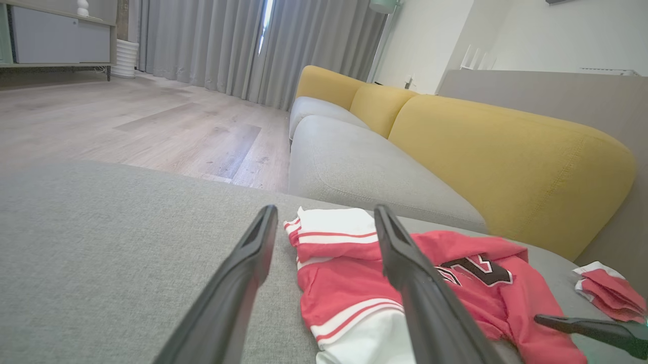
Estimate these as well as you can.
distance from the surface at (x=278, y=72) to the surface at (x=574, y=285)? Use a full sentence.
Taking depth into account, the surface at (x=278, y=72) and the surface at (x=574, y=285) are 3595 millimeters apart.
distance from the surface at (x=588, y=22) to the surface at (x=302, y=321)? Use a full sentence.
Taking depth into account, the surface at (x=588, y=22) and the surface at (x=302, y=321) are 1913 millimeters apart.
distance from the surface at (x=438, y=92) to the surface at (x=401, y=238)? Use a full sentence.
Taking depth into account, the surface at (x=438, y=92) and the surface at (x=401, y=238) are 2030 millimeters apart.
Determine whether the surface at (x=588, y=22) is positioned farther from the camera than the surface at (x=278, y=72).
No
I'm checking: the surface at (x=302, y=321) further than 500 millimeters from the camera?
No
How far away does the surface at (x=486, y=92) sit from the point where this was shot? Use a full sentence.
From the viewpoint of this photo, the surface at (x=486, y=92) is 1340 millimeters away.
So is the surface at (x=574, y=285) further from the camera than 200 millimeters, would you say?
Yes
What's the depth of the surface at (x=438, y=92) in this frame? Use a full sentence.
From where the picture was taken, the surface at (x=438, y=92) is about 1792 millimeters away.
